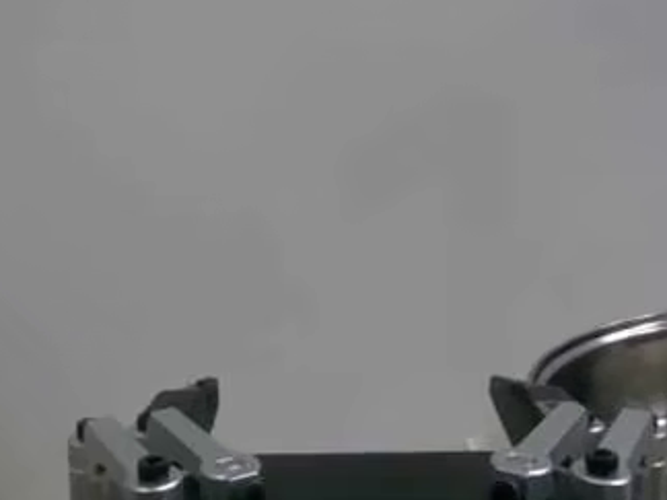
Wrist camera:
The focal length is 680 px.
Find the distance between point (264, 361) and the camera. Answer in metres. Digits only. 0.660
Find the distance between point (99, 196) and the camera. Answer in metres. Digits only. 0.633
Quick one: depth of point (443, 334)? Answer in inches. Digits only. 26.1
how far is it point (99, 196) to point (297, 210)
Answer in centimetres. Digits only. 18.7
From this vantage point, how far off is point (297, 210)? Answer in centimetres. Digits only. 64.1
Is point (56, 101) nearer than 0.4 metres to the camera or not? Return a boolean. false
